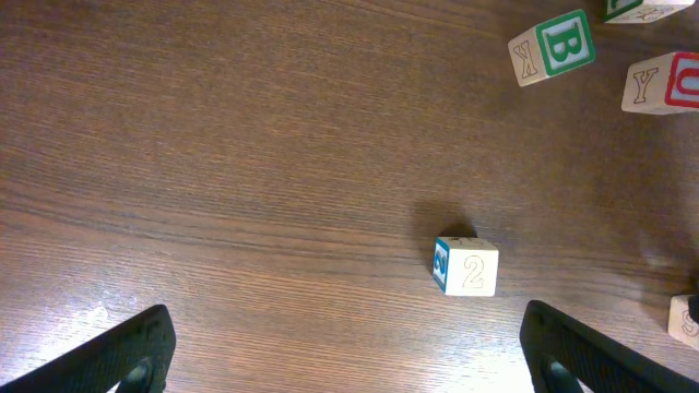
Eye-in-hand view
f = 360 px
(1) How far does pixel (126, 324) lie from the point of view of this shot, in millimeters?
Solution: ~79 mm
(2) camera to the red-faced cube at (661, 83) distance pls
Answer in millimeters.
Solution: ~207 mm
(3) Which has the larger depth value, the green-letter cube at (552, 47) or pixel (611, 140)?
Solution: Pixel (611, 140)
